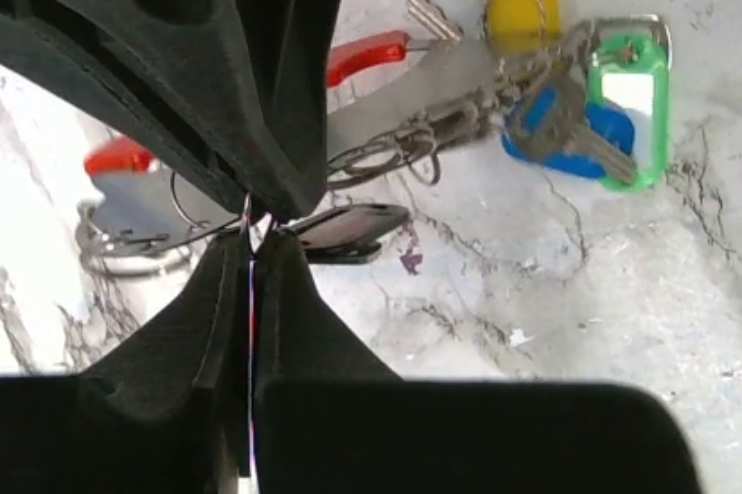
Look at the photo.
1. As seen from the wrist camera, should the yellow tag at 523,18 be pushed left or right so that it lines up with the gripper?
left
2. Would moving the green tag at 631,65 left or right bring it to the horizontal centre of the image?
left
